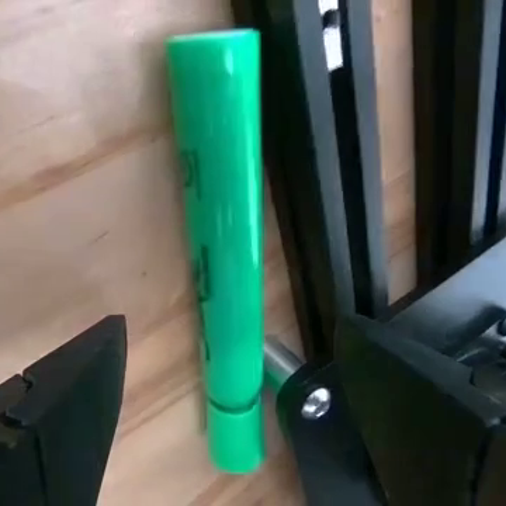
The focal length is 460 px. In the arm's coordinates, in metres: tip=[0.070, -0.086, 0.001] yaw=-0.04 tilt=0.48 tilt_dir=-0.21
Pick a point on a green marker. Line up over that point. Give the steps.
Green marker: pixel (219, 239)
Where the gripper would land: (228, 320)
Gap right in the picture ≈ -0.002 m
Gap up in the picture ≈ 0.022 m
Picture right, in the arm's axes = (cos(yaw), sin(yaw)) = (cos(-0.04), sin(-0.04)) = (0.999, -0.040)
Picture up, in the arm's axes = (-sin(yaw), cos(yaw)) = (0.040, 0.999)
Move = gap right × picture right + gap up × picture up = -0.002 × (0.999, -0.040) + 0.022 × (0.040, 0.999) = (-0.001, 0.022) m
New position = tip + move = (0.070, -0.086) + (-0.001, 0.022) = (0.069, -0.064) m
Length of the move = √((-0.001)² + 0.022²) = 0.022 m
Already lined up (within 0.02 m)? 0.022 ≥ 0.02, so no
